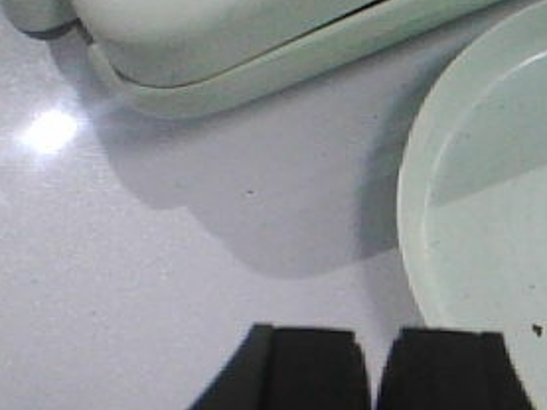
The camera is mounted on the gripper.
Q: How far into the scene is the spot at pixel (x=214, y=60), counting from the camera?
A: 30.8 centimeters or so.
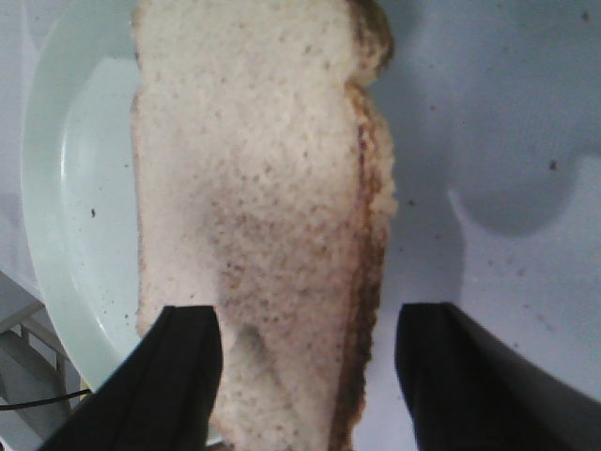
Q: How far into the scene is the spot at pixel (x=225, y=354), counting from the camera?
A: 14.2 centimeters or so.
